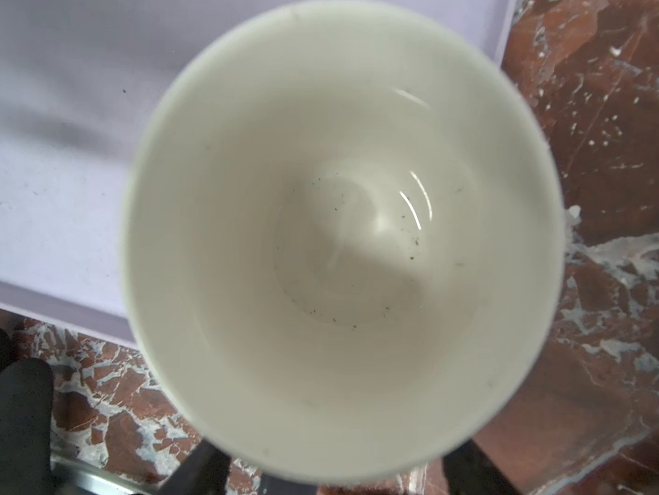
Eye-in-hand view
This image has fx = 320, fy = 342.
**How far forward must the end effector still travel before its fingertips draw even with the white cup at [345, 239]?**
0.069 m

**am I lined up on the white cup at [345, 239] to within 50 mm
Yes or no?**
yes

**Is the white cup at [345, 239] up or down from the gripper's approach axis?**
up

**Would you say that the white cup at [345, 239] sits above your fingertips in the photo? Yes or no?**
yes

